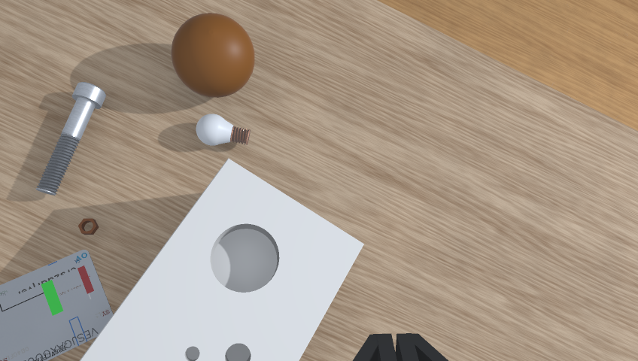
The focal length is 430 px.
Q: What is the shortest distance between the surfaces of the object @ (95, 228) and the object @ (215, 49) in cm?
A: 10.6 centimeters
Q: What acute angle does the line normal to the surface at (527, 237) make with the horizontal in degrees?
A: 90°
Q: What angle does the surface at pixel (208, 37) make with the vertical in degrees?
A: 81°
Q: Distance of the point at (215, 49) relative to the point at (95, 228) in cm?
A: 13.8 centimeters
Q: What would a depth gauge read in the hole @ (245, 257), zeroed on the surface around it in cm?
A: 1.6 centimeters
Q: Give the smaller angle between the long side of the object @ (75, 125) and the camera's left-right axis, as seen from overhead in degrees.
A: 77°
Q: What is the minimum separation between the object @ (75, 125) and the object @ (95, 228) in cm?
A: 2.3 centimeters
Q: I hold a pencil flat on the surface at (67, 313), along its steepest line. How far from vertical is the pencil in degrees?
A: 90°
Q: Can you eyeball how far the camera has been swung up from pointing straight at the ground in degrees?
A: 19°
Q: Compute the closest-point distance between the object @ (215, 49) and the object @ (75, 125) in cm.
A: 5.1 centimeters
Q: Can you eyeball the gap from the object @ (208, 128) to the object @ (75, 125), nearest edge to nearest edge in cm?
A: 6.6 centimeters
